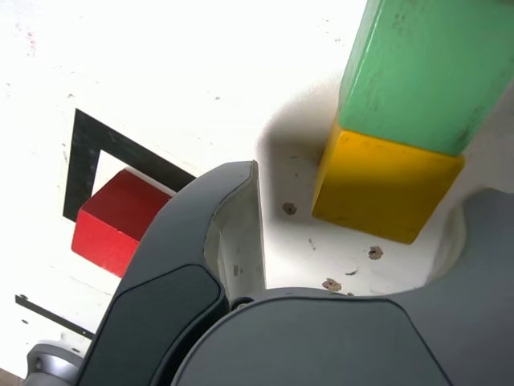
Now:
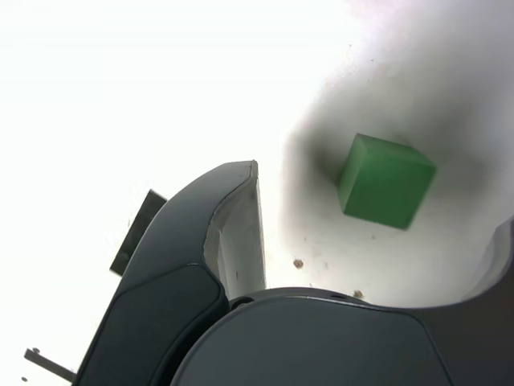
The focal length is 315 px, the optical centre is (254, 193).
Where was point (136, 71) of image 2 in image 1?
out of view
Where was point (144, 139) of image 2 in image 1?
[45, 28]
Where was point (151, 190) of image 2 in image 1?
[78, 110]
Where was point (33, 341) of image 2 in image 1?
[17, 288]
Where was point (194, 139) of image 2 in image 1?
[113, 21]
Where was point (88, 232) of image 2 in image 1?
[25, 171]
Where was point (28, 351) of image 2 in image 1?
[17, 297]
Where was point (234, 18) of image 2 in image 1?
out of view
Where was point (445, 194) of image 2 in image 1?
out of view
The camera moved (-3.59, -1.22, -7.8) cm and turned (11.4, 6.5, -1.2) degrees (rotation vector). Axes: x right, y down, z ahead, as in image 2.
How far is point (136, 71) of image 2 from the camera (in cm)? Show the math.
Same point in image 1: out of view, so can't triangulate
Depth: about 20.9 cm
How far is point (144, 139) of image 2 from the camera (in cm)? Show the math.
Same point in image 1: (45, 28)
Lens distortion: small
With the camera's turn undone = (45, 28) rotated by (-11.4, -6.5, 1.2) degrees = (13, 87)
Disparity in x = 13 - 144 = -131 px
Pixels from centre = 13 - 254 = -241 px
Depth = (focal length * move right - pixels from centre * move ahead) / disparity = (315 * (-3.59) - (-241) * (-7.8)) / (-131) = (-1130.85 - 1879.8) / (-131) = -3010.65 / (-131) = 23.0 cm
